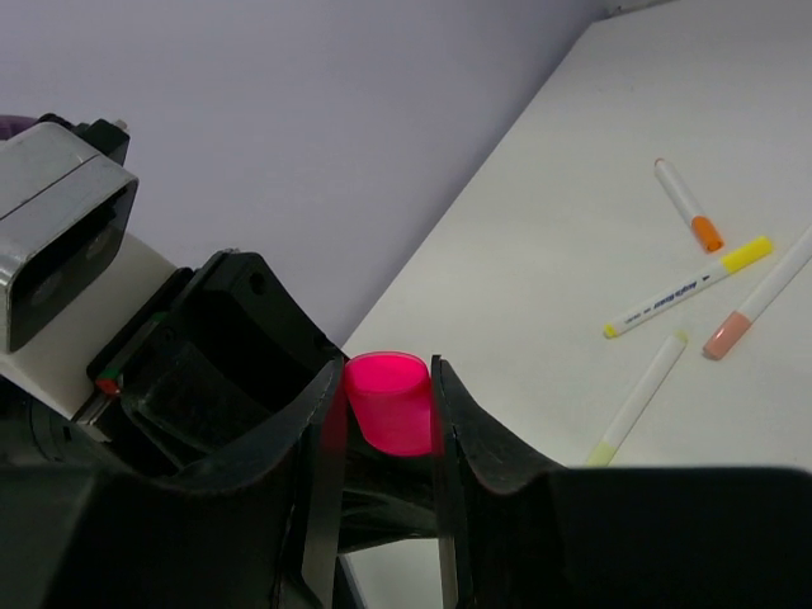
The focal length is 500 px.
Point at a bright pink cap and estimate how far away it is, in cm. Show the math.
Pixel: (387, 381)
Opposite edges: (388, 352), (388, 453)
Apparent size = 453 − 352 = 101 px
True size ≈ 2.9 cm
Distance = focal length × true size ÷ apparent size = 500 × 2.9 ÷ 101 = 14.4 cm
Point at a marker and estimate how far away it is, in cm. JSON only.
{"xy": [742, 256], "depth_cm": 31.6}
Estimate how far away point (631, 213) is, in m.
0.407
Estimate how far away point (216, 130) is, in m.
0.590
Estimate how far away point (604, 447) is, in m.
0.320
